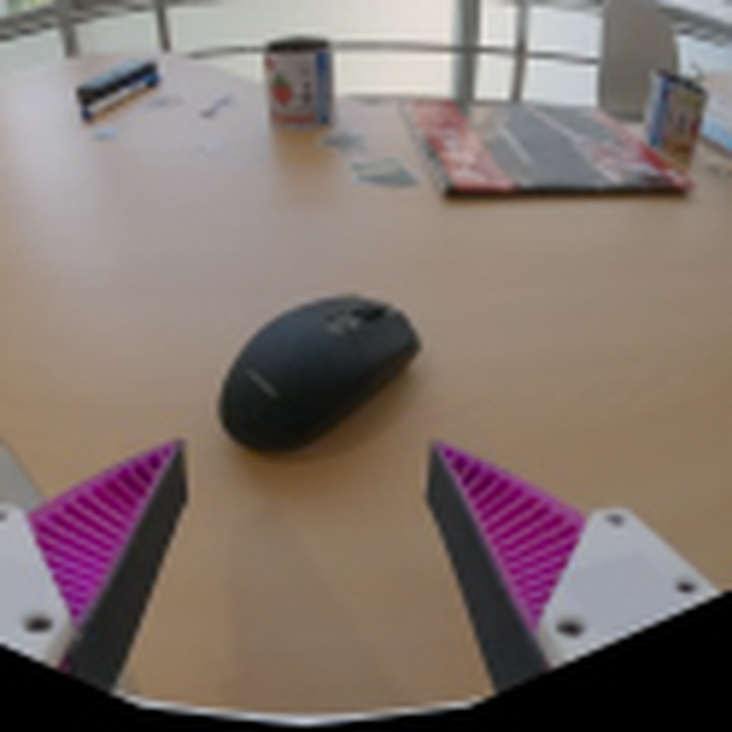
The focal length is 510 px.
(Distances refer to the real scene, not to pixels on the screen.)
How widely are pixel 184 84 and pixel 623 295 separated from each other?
60.4 centimetres

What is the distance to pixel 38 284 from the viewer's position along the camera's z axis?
313 mm

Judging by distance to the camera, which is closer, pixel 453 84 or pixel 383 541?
pixel 383 541

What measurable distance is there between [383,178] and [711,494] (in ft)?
1.15

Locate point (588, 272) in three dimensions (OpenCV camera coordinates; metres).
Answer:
(0.160, -0.059, 0.337)

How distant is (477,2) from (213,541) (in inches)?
73.08

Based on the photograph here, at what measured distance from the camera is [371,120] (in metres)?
0.50

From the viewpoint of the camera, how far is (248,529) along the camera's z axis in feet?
0.71

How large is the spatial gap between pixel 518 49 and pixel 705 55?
1.02 metres

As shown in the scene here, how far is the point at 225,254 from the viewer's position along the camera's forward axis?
0.34 metres

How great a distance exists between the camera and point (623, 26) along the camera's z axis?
1113mm

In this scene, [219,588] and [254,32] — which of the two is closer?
[219,588]

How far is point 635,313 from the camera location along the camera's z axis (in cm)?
31.1

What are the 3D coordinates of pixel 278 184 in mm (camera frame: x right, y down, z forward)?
(-72, -150, 404)

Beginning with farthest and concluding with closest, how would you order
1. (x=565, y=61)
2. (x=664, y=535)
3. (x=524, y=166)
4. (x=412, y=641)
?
(x=565, y=61) → (x=524, y=166) → (x=664, y=535) → (x=412, y=641)

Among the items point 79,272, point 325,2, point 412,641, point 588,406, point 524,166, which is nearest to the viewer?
point 412,641

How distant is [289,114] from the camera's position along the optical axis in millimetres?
468

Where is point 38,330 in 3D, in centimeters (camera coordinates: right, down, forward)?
(-21.1, -1.4, 28.4)

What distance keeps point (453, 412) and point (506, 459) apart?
0.04 meters

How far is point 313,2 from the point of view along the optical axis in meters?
1.42

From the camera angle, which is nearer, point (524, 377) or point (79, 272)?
point (524, 377)

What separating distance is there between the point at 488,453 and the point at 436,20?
1.78 meters

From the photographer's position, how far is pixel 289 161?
432 mm
